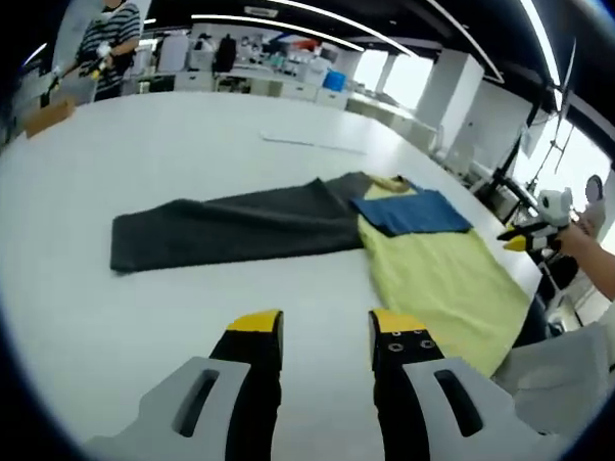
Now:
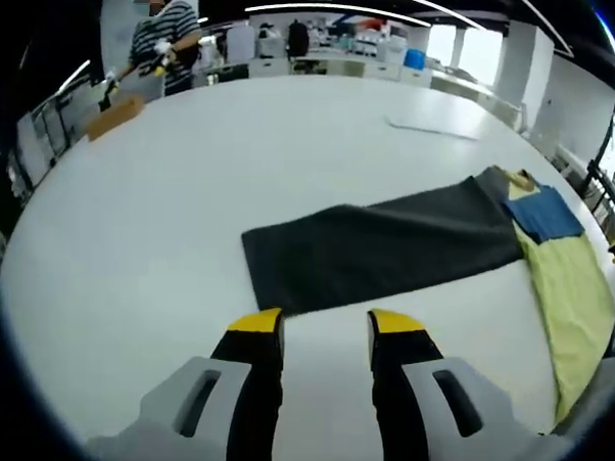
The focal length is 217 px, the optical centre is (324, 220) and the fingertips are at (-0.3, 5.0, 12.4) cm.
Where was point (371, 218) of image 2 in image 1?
[203, 209]
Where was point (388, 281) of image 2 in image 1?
[202, 258]
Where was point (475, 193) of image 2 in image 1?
[319, 192]
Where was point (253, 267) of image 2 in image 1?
[114, 247]
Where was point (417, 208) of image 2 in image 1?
[251, 203]
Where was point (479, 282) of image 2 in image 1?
[297, 264]
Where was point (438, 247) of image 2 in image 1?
[258, 233]
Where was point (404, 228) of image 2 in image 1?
[229, 217]
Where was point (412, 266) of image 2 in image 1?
[227, 247]
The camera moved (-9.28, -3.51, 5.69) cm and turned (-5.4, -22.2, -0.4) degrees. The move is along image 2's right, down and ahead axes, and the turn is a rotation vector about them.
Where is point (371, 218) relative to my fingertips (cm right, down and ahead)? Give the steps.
In image 1: (203, 209)
Lens distortion: too large to triangulate
Estimated depth ≈ 20.5 cm
Right of the camera = (x − centre x) × depth ÷ focal length = (371 − 324) × 20.5 ÷ 217 = 4.4 cm
Down from the camera = (y − centre y) × depth ÷ focal length = (218 − 220) × 20.5 ÷ 217 = -0.2 cm
From the fingertips = (right, down, depth) − fingertips = (4.4, -0.2, 20.5) − (-0.3, 5.0, 12.4) = (4.7, -5.2, 8.1) cm
Between the fingers? no
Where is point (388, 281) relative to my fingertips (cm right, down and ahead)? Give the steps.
In image 1: (202, 258)
Lens distortion: too large to triangulate
Estimated depth ≈ 16.9 cm
Right of the camera ≈ 5.3 cm
Down from the camera ≈ 5.1 cm
From the fingertips = (right, down, depth) − fingertips = (5.3, 5.1, 16.9) − (-0.3, 5.0, 12.4) = (5.6, 0.1, 4.5) cm
Between the fingers? no
